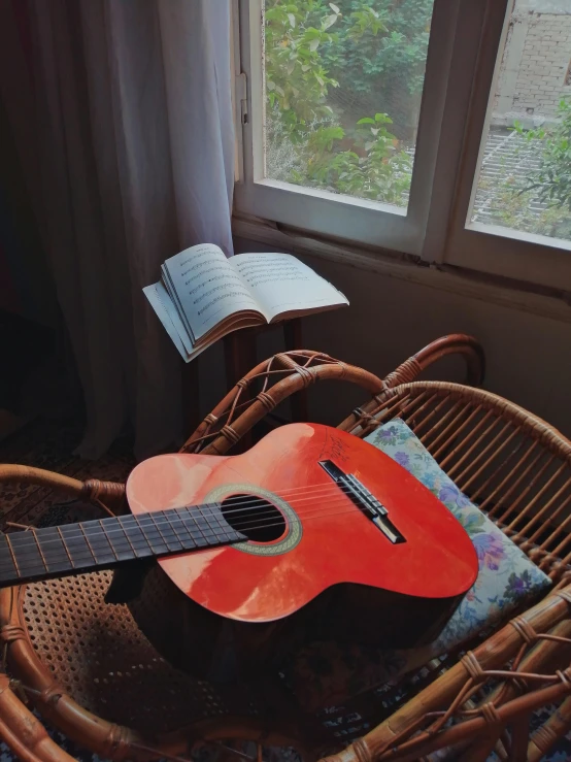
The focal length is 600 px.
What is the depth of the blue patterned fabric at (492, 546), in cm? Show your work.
Endpoints: (370, 433), (497, 619)
Real size: about 29.3 cm
Apparent size = sqrt((497 - 370)^2 + (619 - 433)^2) = 225 px
Distance = focal length * real size / apparent size = 600 * 29.3 / 225 = 78.1 cm
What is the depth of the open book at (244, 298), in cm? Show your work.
Endpoints: (143, 288), (347, 305)
Real size: about 38.3 cm
Apparent size = sqrt((347 - 143)^2 + (305 - 288)^2) = 205 px
Distance = focal length * real size / apparent size = 600 * 38.3 / 205 = 112.1 cm
